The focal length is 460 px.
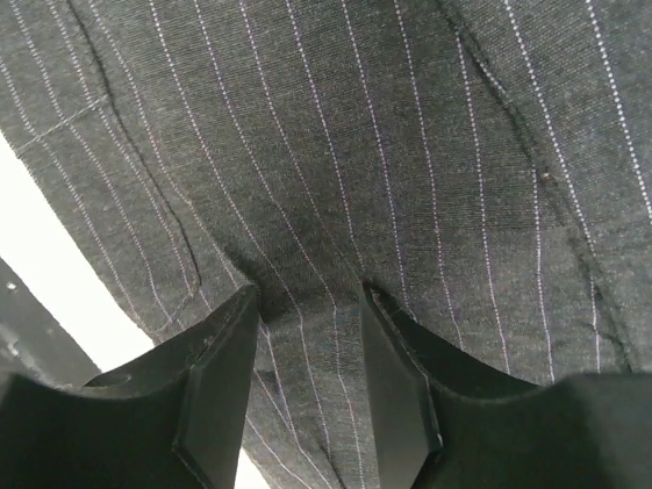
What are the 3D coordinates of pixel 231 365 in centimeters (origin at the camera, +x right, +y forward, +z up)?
(-2.1, 10.3, -2.7)

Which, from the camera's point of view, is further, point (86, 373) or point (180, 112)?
point (86, 373)

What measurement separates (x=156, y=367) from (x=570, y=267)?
0.334 ft

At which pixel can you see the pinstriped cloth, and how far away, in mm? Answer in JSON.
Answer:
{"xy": [324, 127], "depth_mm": 121}

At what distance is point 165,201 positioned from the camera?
0.150 meters

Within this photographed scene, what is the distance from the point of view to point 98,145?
5.67 inches

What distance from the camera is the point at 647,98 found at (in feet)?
0.316

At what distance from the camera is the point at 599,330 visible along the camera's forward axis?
124 mm

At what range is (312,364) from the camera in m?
0.167

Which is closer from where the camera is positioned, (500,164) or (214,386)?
(214,386)

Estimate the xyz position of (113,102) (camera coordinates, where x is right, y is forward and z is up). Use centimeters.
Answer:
(-6.7, 13.9, 4.4)

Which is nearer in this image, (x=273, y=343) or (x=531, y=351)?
(x=531, y=351)

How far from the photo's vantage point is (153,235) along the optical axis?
156 mm

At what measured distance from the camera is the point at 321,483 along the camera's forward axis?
0.665 feet

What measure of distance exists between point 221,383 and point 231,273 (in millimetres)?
66

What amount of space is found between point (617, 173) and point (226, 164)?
0.330 feet

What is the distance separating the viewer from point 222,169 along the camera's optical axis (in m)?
0.135
